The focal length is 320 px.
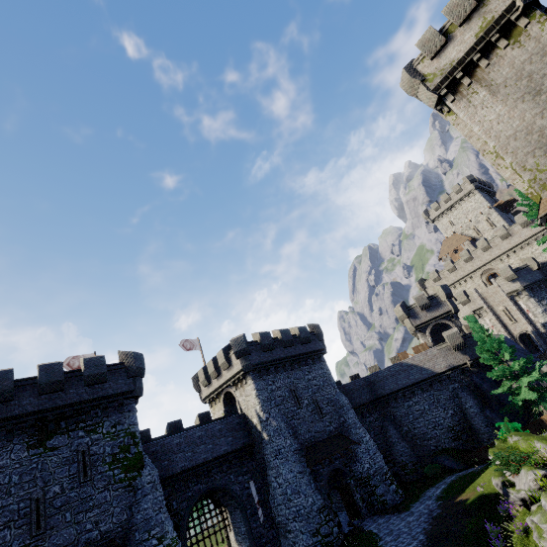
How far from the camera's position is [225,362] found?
30.1 m

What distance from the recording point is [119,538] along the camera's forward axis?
1768cm

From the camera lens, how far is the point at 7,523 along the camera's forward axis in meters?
15.7

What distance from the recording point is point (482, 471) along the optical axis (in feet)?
83.2

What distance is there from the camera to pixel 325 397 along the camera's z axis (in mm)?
31601

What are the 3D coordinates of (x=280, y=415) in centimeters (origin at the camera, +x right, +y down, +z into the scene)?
(54, 1245, 2755)

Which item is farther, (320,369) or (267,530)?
(320,369)

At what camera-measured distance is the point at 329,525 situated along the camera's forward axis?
77.4 feet

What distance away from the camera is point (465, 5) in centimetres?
2080

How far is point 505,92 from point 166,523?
1327 inches

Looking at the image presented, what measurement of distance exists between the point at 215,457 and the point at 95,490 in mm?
9449

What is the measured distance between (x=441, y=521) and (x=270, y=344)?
17307mm

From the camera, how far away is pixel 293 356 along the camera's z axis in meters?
31.7

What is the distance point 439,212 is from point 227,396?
60.3 meters

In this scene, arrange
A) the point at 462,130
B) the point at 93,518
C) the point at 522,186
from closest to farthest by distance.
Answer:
1. the point at 93,518
2. the point at 522,186
3. the point at 462,130

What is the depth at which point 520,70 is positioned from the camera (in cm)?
1951

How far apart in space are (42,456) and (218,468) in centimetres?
1297

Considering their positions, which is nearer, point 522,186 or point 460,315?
point 522,186

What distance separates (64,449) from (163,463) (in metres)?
7.41

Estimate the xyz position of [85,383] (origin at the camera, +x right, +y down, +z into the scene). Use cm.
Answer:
(-1246, 729, 2038)

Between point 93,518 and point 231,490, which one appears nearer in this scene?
point 93,518

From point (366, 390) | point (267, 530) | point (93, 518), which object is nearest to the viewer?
point (93, 518)

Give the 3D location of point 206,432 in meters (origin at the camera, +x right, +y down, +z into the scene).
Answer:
(-5.68, 13.37, 26.21)
